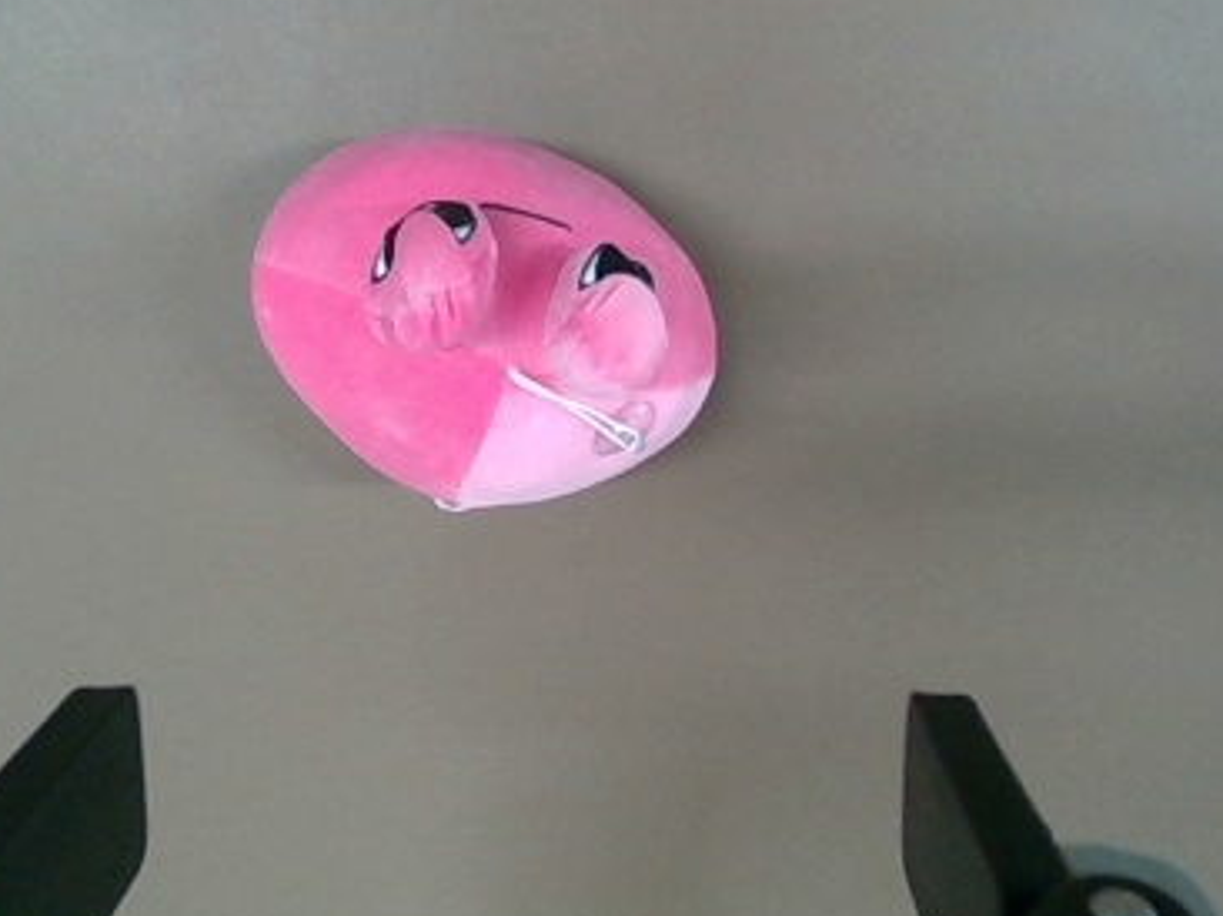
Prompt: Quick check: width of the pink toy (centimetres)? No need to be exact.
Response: Approximately 18 cm.

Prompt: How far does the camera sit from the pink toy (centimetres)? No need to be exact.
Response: Approximately 46 cm.

